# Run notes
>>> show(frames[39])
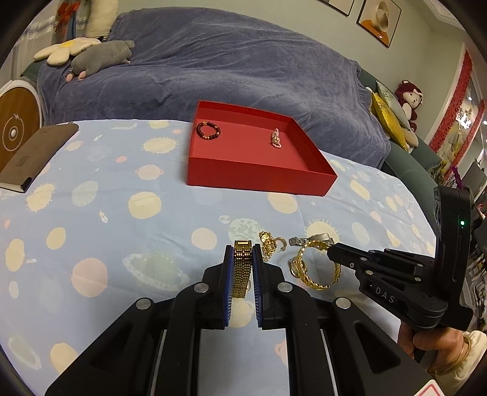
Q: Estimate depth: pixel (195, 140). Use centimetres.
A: 34.0 cm
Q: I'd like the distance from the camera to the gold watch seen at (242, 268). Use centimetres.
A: 12.1 cm
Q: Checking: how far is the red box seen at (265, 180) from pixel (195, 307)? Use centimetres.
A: 22.8 cm
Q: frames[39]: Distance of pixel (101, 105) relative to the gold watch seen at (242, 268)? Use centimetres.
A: 94.9 cm
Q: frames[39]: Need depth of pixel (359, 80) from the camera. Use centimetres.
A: 117.6 cm
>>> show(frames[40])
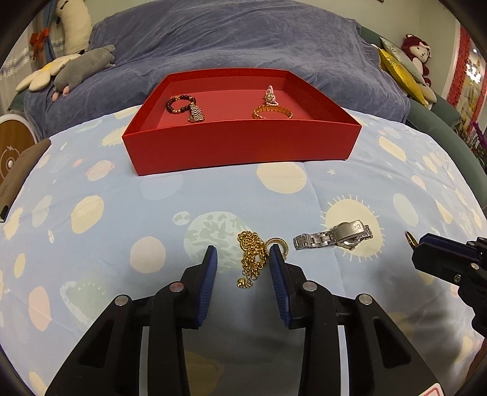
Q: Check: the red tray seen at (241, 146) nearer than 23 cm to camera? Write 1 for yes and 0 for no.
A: 1
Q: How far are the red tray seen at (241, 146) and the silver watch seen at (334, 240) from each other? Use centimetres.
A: 11.3 cm
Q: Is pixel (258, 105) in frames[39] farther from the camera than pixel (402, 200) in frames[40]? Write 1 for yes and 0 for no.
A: 1
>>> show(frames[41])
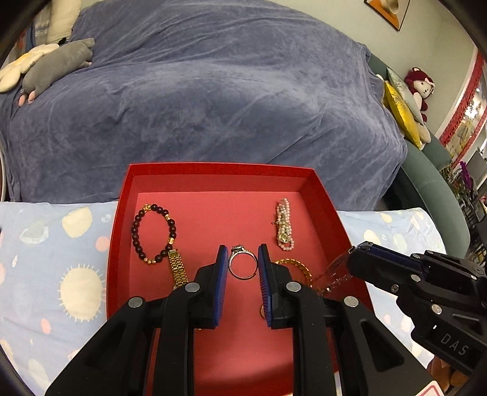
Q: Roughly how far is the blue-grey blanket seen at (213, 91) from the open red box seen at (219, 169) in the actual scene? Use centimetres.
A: 41.4 cm
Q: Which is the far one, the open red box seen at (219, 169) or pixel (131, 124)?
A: pixel (131, 124)
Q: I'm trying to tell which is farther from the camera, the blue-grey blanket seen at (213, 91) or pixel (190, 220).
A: the blue-grey blanket seen at (213, 91)
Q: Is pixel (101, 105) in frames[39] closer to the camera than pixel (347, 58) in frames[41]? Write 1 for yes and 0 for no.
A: 1
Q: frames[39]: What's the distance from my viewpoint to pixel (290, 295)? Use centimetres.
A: 6.9 cm
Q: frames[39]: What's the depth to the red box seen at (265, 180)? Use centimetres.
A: 27.3 cm
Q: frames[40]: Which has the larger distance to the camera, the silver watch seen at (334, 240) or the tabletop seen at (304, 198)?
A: the tabletop
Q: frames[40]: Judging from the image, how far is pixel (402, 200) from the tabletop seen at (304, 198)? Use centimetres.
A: 14.1 cm
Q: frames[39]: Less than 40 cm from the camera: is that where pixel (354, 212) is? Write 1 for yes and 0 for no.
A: 1
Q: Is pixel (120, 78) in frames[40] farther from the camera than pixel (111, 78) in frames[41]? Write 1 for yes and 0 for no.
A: 1
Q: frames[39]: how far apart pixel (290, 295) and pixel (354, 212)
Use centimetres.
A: 32.4 cm
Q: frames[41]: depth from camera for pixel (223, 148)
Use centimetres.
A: 59.2 cm
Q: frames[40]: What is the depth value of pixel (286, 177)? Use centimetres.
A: 17.7 cm
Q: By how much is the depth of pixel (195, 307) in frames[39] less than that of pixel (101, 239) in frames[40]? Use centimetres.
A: 6.0 cm
